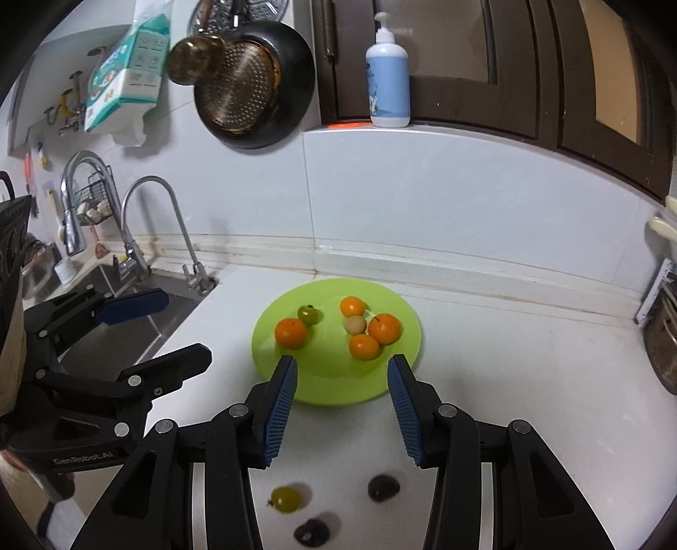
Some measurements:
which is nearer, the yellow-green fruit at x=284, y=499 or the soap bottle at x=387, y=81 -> the yellow-green fruit
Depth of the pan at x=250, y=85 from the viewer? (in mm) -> 261 millimeters
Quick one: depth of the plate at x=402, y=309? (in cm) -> 35.6 centimeters
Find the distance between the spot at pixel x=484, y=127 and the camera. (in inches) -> 11.9 inches
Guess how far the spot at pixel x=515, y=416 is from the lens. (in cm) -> 22.6 centimeters
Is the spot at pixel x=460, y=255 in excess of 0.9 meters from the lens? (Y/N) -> N
